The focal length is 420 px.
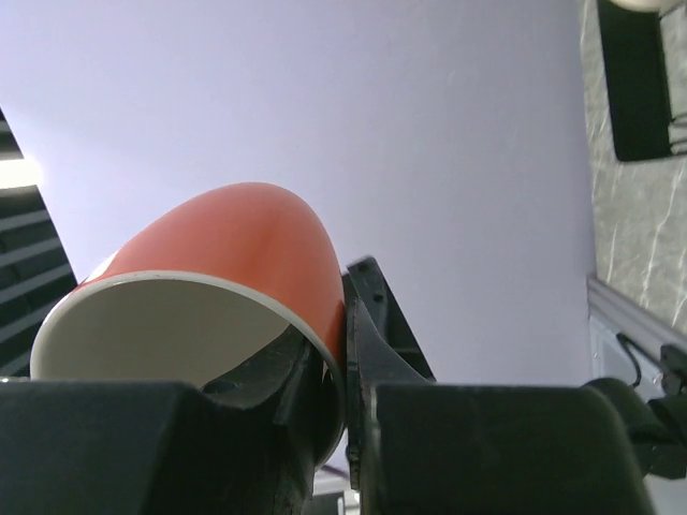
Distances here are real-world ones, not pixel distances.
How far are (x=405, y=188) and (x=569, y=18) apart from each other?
1.029ft

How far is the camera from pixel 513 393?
3.3 centimetres

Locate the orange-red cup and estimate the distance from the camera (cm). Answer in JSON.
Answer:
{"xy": [220, 252], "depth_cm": 10.6}

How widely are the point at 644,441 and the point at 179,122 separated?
2.284 ft

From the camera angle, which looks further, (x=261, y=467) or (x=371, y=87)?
(x=371, y=87)

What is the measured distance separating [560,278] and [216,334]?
63.6cm

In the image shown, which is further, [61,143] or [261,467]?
[61,143]

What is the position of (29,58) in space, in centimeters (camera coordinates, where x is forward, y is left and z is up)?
(62.7, 48.3, 29.5)

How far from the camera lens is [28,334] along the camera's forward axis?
180.9 cm

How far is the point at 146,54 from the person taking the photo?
2.016 feet

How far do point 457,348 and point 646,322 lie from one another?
0.28 meters

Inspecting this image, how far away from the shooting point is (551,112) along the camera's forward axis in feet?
1.96

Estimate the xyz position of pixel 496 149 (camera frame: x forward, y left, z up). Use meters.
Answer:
(0.619, -0.213, 0.156)

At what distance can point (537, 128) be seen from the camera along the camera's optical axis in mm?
607

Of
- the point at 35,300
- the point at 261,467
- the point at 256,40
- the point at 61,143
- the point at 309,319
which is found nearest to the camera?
the point at 261,467

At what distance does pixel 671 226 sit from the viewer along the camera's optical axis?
0.45 metres

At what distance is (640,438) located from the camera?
0.38 m

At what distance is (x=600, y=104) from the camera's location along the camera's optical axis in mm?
542
